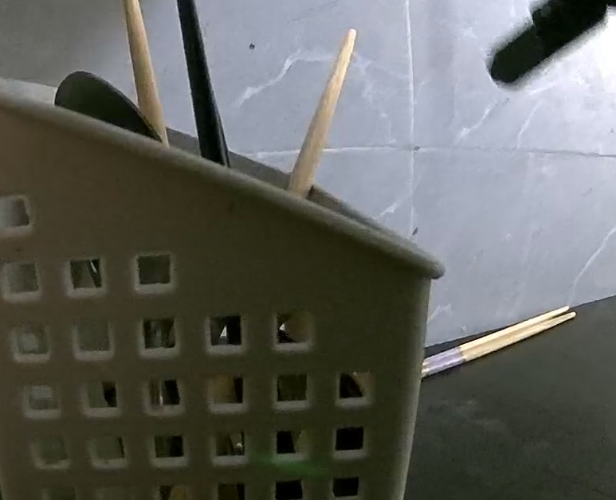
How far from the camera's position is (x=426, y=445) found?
0.944 feet

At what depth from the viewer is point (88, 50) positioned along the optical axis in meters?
0.269

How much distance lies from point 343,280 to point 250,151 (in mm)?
261

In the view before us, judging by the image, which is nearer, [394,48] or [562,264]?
[394,48]

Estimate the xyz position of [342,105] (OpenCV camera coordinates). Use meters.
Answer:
(0.022, -0.087, 0.351)

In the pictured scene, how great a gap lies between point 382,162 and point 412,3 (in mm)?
110

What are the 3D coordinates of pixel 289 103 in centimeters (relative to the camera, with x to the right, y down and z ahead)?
(-0.9, -8.3, 33.2)

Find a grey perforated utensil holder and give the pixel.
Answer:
[185,373]

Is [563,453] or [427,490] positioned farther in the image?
[563,453]

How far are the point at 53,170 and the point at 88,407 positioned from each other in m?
0.030

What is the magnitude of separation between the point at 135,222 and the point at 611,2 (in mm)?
161

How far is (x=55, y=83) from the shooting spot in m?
0.264

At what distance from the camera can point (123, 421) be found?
0.071 m

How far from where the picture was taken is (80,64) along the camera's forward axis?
0.268 meters

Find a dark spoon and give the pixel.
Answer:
(96, 98)

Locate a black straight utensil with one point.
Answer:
(200, 71)

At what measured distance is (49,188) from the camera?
6.1cm

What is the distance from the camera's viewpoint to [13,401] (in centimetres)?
6.7

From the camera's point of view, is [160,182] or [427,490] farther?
[427,490]

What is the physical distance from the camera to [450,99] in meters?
0.395
